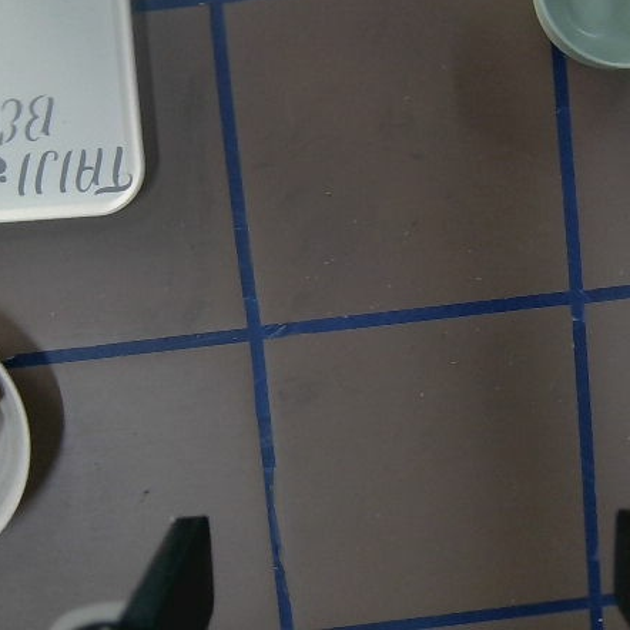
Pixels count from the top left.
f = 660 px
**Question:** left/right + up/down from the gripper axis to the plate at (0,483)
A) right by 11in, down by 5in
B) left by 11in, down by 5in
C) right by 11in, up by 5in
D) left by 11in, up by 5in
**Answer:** B

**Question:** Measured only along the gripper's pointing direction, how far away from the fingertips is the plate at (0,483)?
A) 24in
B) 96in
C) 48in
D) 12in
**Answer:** D

